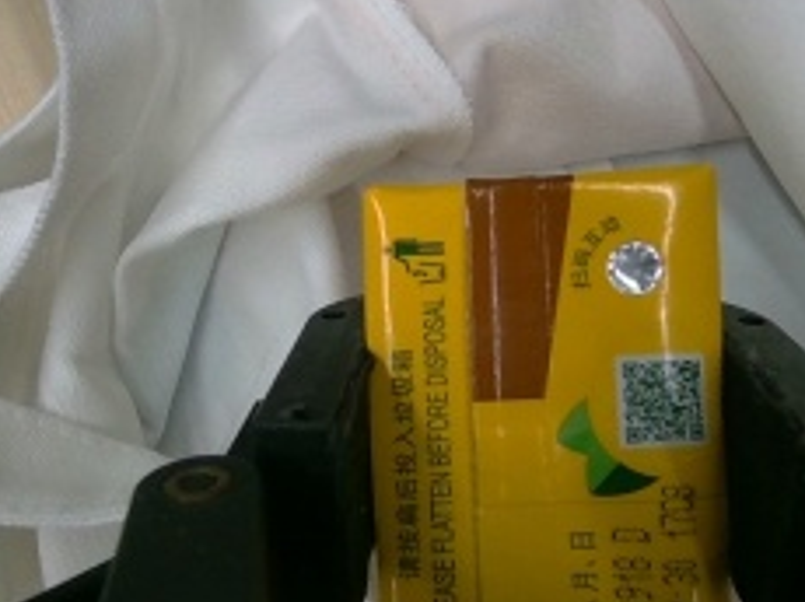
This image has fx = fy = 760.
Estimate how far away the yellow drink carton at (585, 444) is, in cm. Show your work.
True span ≈ 3.3 cm
Edges: (373, 451), (726, 440)
Apparent span = √((726 - 373)² + (451 - 440)²) = 353 px
Distance = focal length · true span / apparent span = 760 · 3.3 / 353 = 7.1 cm
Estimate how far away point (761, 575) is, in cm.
6.8
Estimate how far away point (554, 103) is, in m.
0.175
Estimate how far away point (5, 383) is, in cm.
14.7
